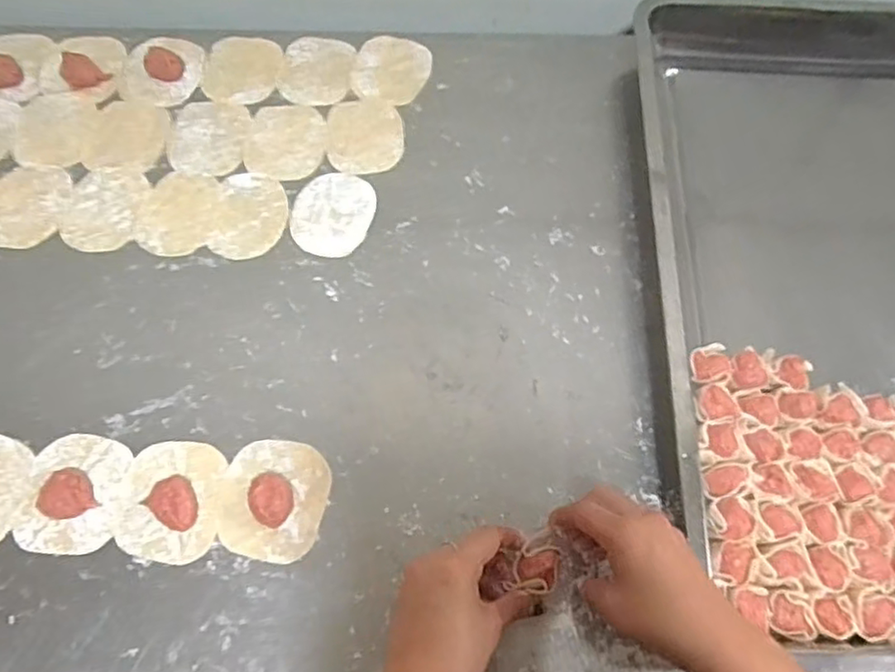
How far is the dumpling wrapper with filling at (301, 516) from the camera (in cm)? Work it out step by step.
Endpoints: (274, 439), (274, 564)
Actual span ~ 9.0 cm
Apparent span = 564 - 439 = 125 px
Focal length ~ 650 px
Depth = focal length * actual span / apparent span = 650 * 9.0 / 125 = 46.8 cm
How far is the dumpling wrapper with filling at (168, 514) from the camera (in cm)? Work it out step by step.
Endpoints: (170, 441), (171, 565)
Actual span ~ 9.0 cm
Apparent span = sqrt((171 - 170)**2 + (565 - 441)**2) = 124 px
Depth = focal length * actual span / apparent span = 650 * 9.0 / 124 = 47.2 cm
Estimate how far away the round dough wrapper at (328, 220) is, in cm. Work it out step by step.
Endpoints: (290, 214), (375, 214)
Actual span ~ 7.6 cm
Apparent span = 375 - 290 = 85 px
Depth = focal length * actual span / apparent span = 650 * 7.6 / 85 = 58.1 cm
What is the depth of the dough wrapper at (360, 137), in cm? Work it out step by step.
Endpoints: (325, 136), (404, 136)
Actual span ~ 7.5 cm
Apparent span = 404 - 325 = 79 px
Depth = focal length * actual span / apparent span = 650 * 7.5 / 79 = 61.7 cm
